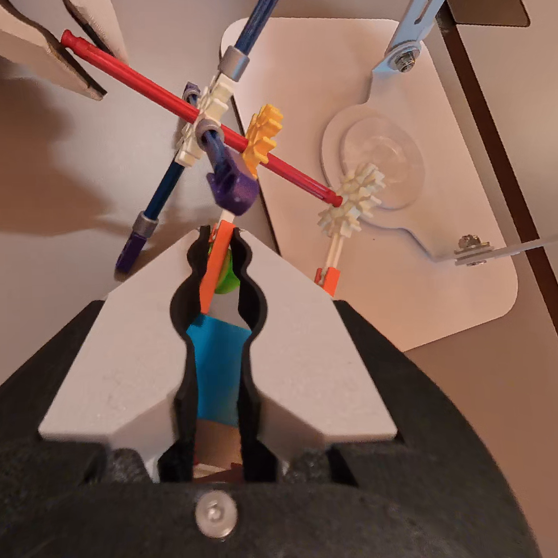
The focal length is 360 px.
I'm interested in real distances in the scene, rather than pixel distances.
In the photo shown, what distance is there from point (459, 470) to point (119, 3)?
0.262 meters

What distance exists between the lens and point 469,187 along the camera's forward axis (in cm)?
27.4

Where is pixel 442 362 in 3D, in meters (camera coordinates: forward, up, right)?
(0.239, -0.050, 0.096)

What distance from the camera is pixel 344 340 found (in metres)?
0.087

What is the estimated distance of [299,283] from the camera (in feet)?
0.340

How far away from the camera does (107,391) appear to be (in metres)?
0.066

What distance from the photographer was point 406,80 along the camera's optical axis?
0.269 m

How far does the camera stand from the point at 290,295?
0.098 metres

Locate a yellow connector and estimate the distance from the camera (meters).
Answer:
[263,134], 0.138 meters

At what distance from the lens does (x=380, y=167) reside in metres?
0.235

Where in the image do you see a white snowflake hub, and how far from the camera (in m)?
(207, 120), 0.127 m

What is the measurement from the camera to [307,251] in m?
0.211

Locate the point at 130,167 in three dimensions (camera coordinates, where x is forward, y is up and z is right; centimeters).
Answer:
(18.0, 6.0, -8.0)

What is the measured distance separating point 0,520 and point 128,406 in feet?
0.078

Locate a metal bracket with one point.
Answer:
(373, 214)

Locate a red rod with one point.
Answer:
[145, 90]
